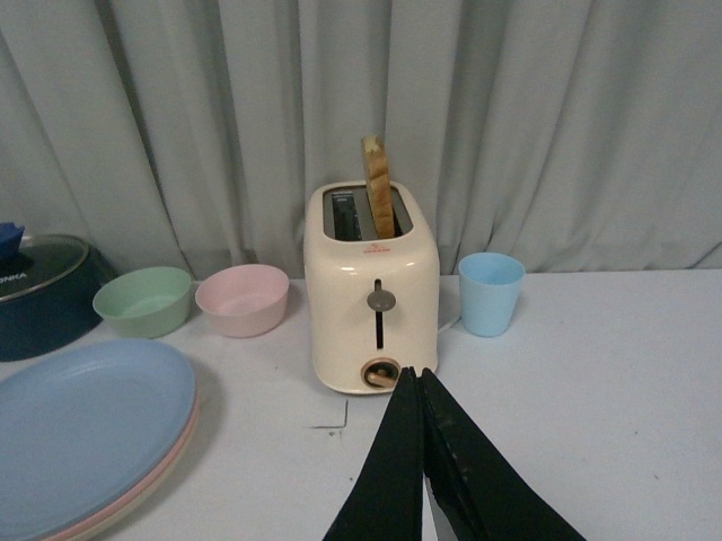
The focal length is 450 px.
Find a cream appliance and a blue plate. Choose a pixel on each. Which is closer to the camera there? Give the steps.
Cream appliance: at (372, 286), depth: about 39.0 cm
Blue plate: at (91, 417), depth: about 44.3 cm
Comparison: 39.0 < 44.3
Answer: cream appliance
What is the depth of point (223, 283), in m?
0.605
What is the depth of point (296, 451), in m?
0.408
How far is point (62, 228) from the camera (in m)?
0.599
